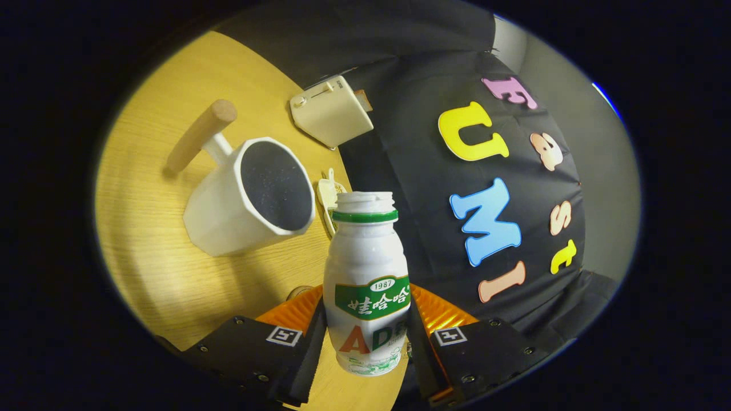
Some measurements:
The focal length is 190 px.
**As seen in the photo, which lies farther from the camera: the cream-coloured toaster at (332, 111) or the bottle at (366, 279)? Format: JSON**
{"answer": "cream-coloured toaster"}

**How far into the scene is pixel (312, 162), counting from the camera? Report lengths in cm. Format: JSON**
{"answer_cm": 41.2}

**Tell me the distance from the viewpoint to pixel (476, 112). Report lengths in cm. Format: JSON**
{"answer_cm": 58.1}

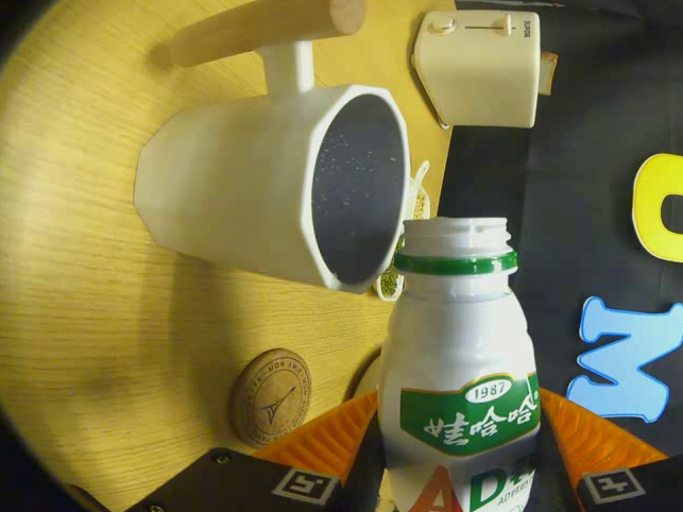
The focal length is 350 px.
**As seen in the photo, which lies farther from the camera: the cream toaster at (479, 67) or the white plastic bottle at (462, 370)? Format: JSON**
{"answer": "cream toaster"}

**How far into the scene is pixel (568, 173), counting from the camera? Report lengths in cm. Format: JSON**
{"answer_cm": 56.1}

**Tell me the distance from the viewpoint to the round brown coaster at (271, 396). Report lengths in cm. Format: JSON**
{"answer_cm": 23.1}

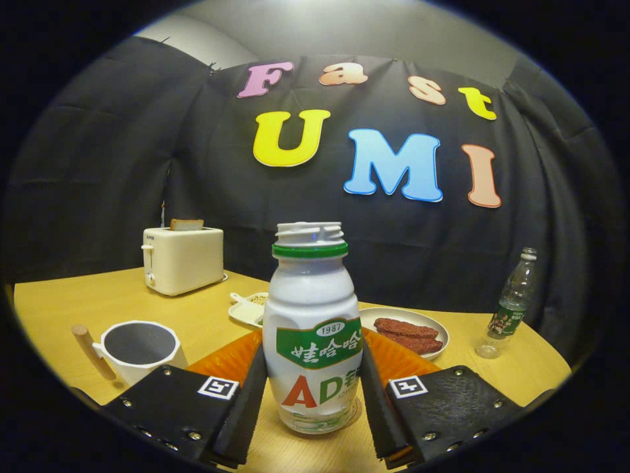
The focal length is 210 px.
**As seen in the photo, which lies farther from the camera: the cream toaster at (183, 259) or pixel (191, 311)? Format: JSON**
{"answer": "cream toaster at (183, 259)"}

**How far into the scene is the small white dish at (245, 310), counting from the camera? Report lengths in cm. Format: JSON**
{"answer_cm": 37.1}

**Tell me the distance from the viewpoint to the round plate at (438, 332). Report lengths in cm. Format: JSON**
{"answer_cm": 31.9}

